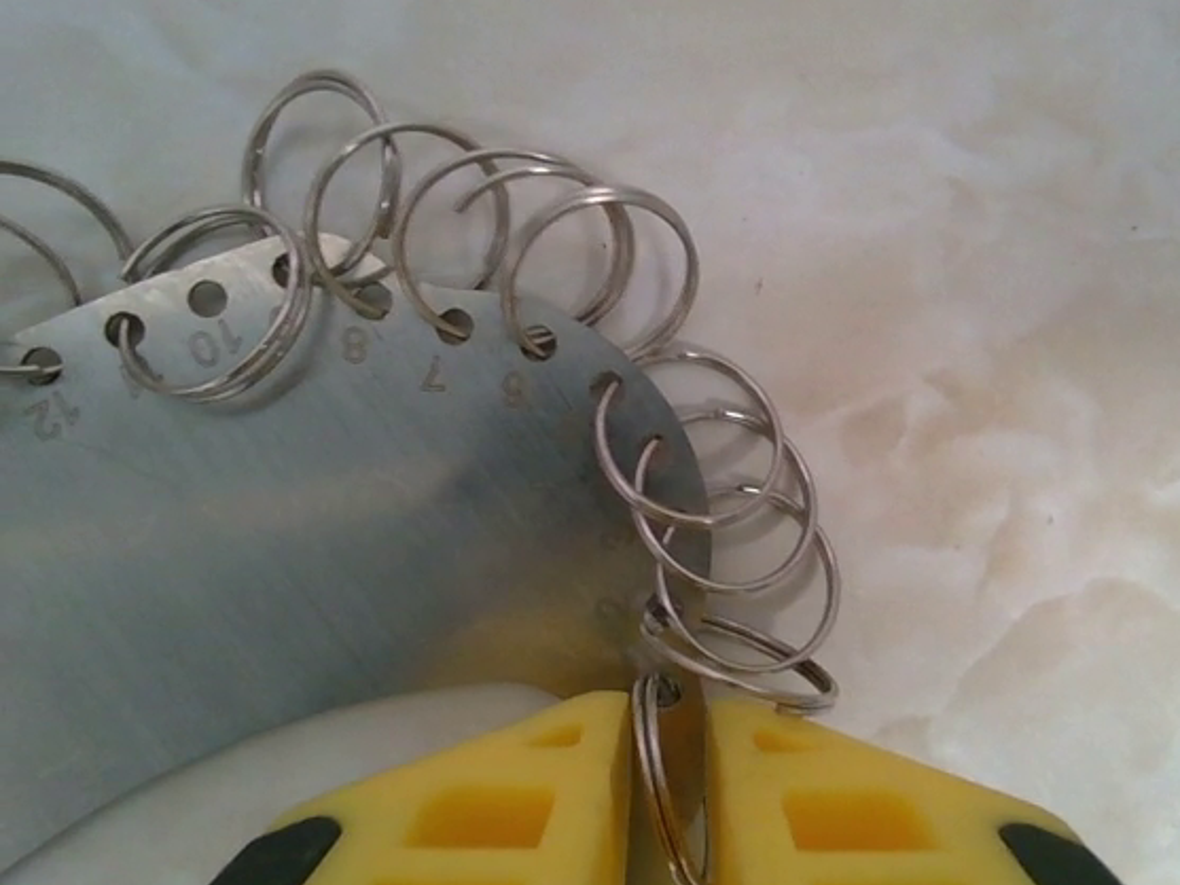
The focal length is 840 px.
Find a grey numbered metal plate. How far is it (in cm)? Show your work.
Location: (388, 521)
Endpoints: (226, 255), (358, 699)
Span in the image = √((358 - 226)² + (699 - 255)²) = 463 px
True span ≈ 5.3 cm
Distance = focal length × true span / span in the image = 840 × 5.3 / 463 = 9.6 cm
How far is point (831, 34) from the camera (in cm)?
10.9
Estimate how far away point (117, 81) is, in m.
0.10
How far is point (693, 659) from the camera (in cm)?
10.0
